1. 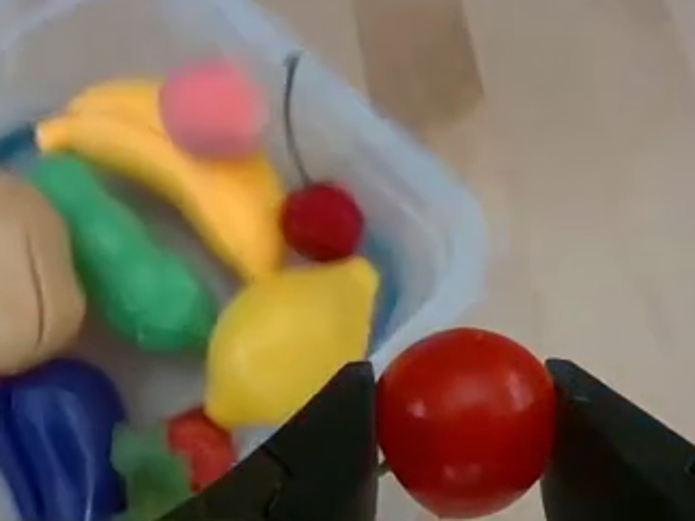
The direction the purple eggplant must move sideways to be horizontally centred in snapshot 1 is right.
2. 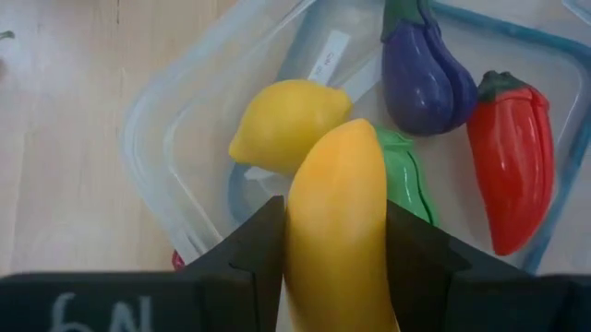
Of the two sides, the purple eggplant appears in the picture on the right.
